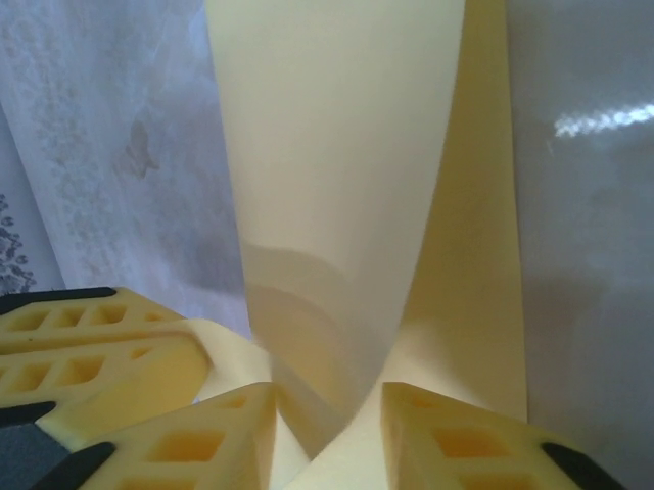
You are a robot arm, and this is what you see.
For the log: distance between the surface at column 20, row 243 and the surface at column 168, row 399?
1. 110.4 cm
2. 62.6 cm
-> 2
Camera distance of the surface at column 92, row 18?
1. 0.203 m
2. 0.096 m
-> 1
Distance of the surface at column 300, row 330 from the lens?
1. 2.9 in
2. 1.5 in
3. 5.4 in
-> 3
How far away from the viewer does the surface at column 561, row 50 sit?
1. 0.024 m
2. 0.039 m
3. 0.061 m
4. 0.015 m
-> 3
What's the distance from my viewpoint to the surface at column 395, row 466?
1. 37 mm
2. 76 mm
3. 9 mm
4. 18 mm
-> 2
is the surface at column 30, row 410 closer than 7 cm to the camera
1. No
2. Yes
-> 1
